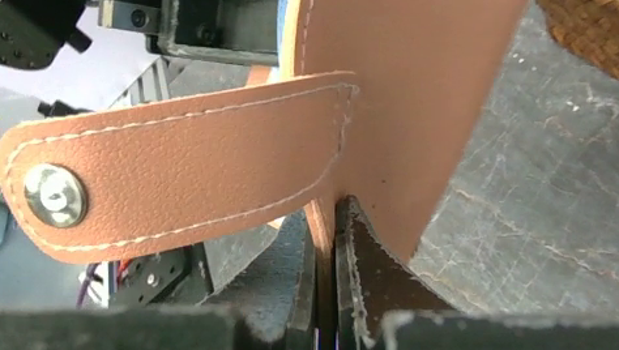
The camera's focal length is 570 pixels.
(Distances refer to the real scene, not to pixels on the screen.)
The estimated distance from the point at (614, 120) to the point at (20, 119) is 42.3 cm.
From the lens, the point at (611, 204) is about 28.7 cm away.
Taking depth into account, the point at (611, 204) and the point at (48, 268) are 60.8 cm apart.
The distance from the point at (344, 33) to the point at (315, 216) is 3.6 cm.
